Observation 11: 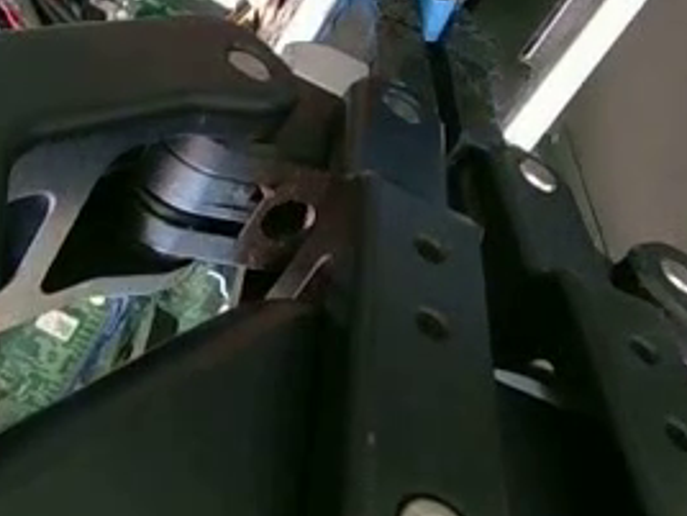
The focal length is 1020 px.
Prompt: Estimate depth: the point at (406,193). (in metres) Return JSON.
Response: {"answer_m": 0.100}

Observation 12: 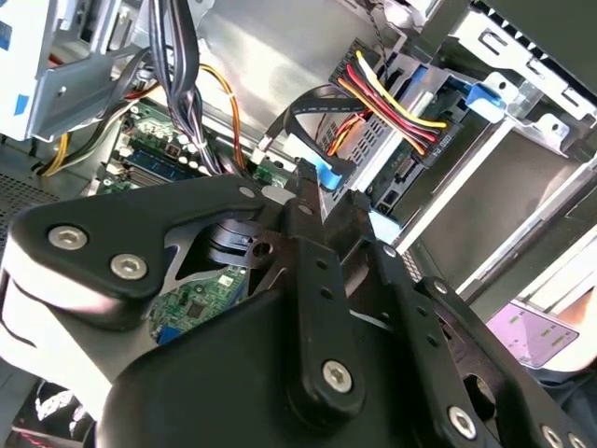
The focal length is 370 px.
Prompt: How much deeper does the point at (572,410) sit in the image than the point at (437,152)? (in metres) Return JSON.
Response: {"answer_m": 0.427}

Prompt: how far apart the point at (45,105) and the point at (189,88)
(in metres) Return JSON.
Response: {"answer_m": 0.070}

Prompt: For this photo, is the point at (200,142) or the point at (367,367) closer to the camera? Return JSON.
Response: {"answer": "point at (367,367)"}

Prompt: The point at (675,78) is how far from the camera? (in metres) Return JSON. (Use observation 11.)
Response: {"answer_m": 0.257}

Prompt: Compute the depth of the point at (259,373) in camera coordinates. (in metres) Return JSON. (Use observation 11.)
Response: {"answer_m": 0.082}

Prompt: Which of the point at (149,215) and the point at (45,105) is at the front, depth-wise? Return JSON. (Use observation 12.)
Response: {"answer": "point at (149,215)"}

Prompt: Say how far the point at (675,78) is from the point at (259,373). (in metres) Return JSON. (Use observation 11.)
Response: {"answer_m": 0.205}

